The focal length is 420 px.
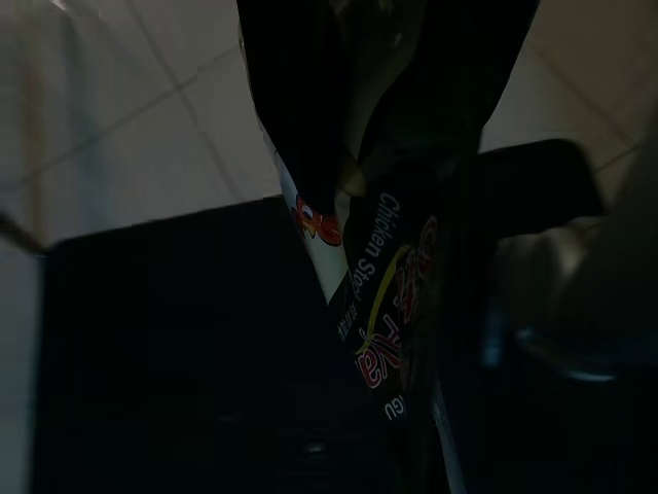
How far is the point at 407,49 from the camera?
8.2 centimetres

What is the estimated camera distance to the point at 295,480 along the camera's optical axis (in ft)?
1.390

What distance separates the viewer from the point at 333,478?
1.365 ft

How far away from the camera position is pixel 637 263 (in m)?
0.223

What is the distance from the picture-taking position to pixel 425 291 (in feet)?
0.357

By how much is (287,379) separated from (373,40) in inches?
14.77

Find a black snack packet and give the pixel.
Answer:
(385, 300)

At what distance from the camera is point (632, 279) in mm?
228

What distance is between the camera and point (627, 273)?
230 millimetres

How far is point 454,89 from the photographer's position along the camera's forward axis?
86mm

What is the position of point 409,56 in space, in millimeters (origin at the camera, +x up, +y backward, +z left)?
(37, -83, -16)

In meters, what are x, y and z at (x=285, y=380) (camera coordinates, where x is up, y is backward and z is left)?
(-0.137, -0.414, 0.044)

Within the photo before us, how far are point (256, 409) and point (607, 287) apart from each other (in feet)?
1.160

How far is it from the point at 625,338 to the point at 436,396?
0.187 m
